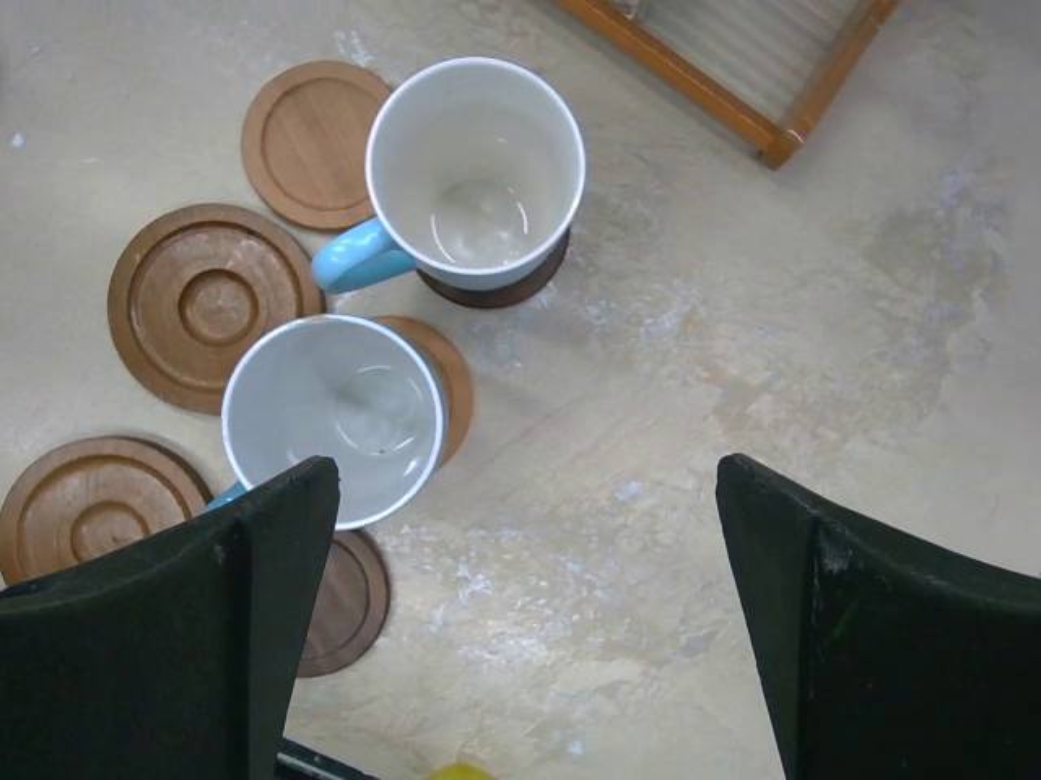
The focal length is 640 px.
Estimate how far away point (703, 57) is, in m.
0.35
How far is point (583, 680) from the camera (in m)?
0.36
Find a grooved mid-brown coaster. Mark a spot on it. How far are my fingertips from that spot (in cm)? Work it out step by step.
Where the fingertips would meet: at (526, 466), depth ≈ 15.0 cm
Grooved mid-brown coaster: at (212, 277), depth ≈ 33.3 cm
Forward = object depth − fingertip depth = 33.3 − 15.0 = 18.3 cm
Right of the fingertips ≈ -16.6 cm
Down from the fingertips ≈ -8.0 cm
Straight-line distance = √(forward² + right² + down²) = √(18.3² + (-16.6)² + (-8.0)²) = 26.0 cm
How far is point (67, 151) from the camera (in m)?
0.33
